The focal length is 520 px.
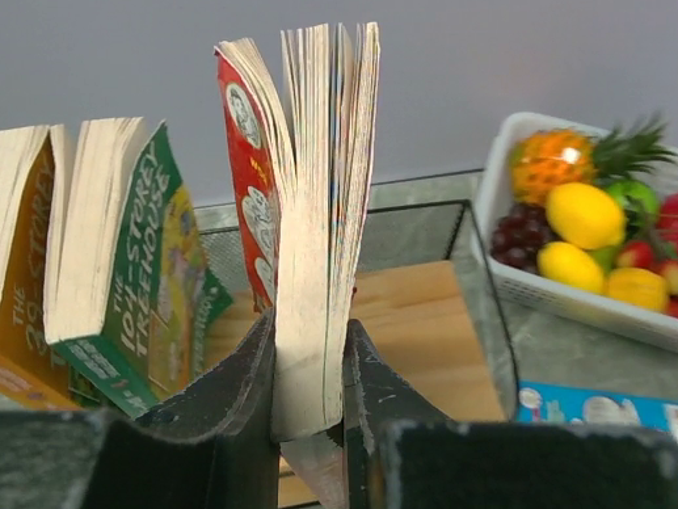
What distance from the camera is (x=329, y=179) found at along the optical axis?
13.3 centimetres

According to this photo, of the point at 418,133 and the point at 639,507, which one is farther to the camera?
the point at 418,133

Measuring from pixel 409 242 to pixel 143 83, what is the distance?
1.056ft

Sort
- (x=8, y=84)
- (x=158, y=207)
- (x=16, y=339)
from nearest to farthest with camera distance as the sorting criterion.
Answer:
(x=16, y=339) → (x=158, y=207) → (x=8, y=84)

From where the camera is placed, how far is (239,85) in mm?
151

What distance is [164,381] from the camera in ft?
0.957

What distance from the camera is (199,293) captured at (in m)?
0.388

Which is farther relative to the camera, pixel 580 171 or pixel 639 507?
pixel 580 171

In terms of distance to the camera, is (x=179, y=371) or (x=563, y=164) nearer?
(x=179, y=371)

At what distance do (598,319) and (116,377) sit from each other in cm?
52.1

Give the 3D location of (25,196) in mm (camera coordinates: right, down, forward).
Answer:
(-153, -28, 249)

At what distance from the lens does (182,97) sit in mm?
556

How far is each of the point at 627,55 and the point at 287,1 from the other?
1.353 feet

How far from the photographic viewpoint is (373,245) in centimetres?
44.5

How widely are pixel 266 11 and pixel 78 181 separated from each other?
313 mm

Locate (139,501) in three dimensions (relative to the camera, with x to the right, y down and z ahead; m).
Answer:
(-0.016, 0.020, 0.041)

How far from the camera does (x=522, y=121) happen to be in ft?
2.171

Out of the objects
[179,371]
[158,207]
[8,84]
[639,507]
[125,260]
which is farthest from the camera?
[8,84]

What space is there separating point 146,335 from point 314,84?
18.0cm

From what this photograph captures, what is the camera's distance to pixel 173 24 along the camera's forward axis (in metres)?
0.482

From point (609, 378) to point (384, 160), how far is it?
389mm

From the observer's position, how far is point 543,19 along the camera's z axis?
55.4 cm

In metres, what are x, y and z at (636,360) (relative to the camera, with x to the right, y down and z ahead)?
(0.349, 0.124, 0.593)
